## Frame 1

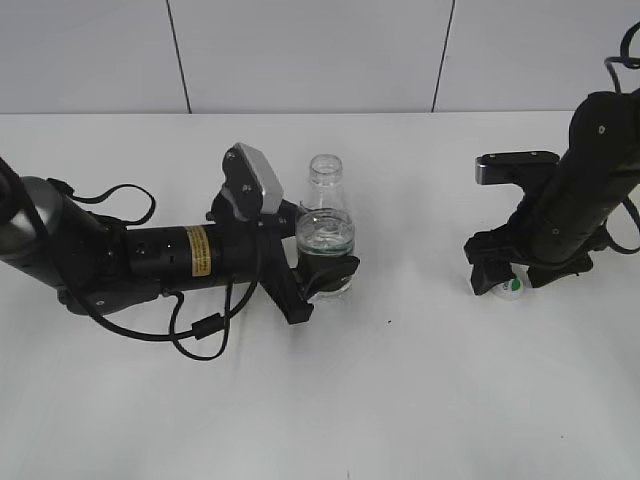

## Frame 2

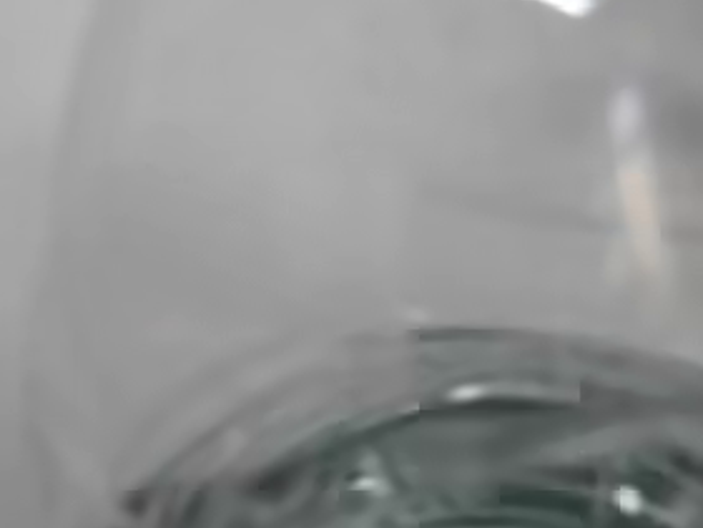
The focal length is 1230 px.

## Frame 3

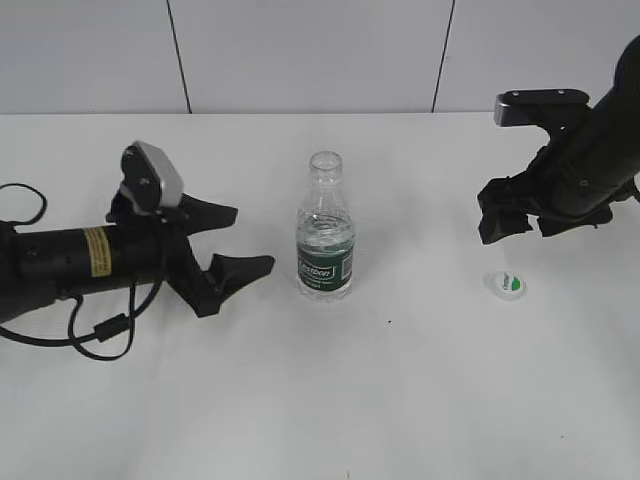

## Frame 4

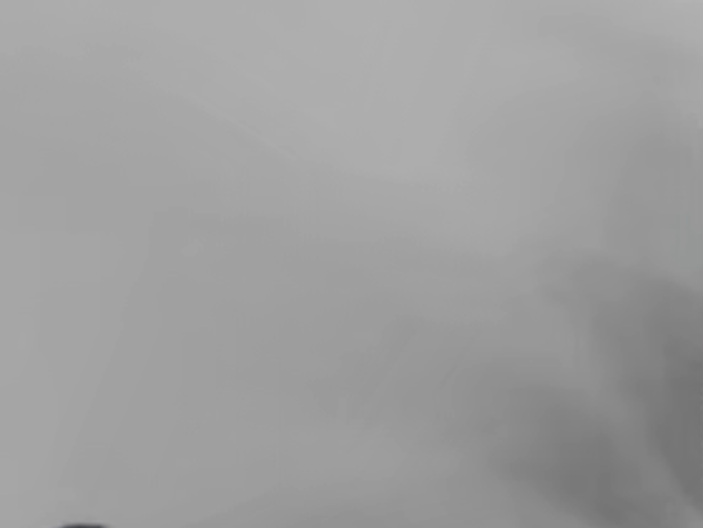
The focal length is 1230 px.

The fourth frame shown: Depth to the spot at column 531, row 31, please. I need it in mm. 324
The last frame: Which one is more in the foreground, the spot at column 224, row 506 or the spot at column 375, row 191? spot at column 224, row 506
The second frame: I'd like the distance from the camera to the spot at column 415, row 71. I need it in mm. 332
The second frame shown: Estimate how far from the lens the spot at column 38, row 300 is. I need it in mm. 273
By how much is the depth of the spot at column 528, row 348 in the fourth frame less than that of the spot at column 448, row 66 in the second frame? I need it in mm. 90
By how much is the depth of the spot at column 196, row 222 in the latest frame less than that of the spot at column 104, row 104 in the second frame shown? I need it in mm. 51
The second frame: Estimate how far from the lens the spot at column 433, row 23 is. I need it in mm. 351
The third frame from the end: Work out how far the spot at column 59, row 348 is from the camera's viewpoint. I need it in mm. 258
